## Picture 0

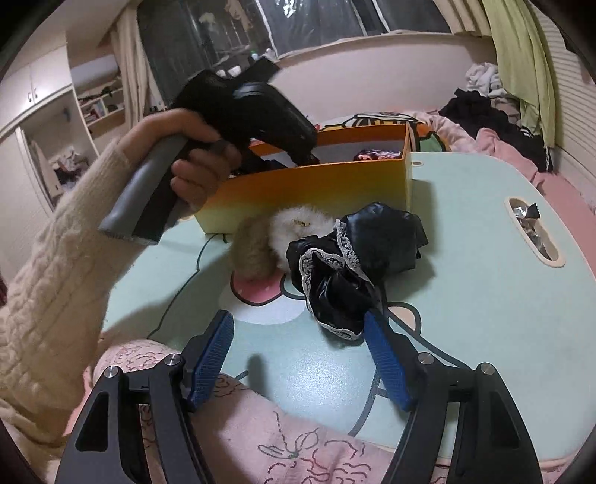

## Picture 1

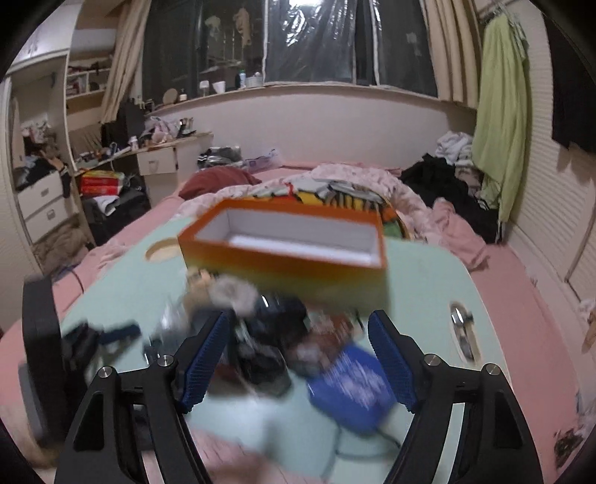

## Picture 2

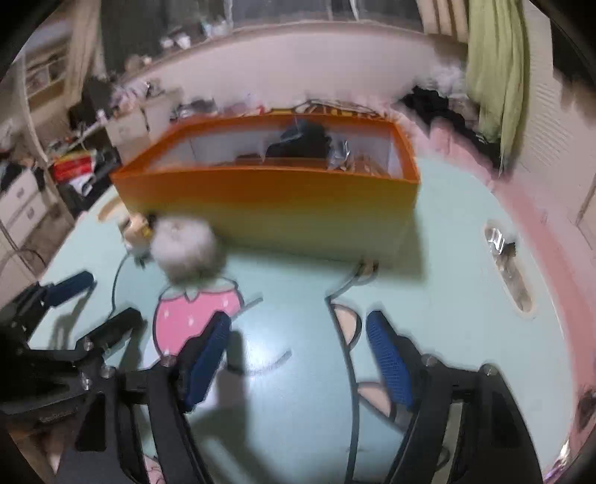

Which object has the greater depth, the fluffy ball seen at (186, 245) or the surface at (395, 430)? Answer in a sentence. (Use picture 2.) The fluffy ball seen at (186, 245), it's more distant.
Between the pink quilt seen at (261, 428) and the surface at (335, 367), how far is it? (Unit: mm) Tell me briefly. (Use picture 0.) 54 millimetres
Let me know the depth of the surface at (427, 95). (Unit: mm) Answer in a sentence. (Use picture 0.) The surface at (427, 95) sits about 939 millimetres away.
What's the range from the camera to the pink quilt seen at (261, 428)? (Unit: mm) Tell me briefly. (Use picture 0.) Estimated at 74 millimetres.
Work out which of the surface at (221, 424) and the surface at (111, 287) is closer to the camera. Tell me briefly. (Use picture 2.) The surface at (221, 424), I think.
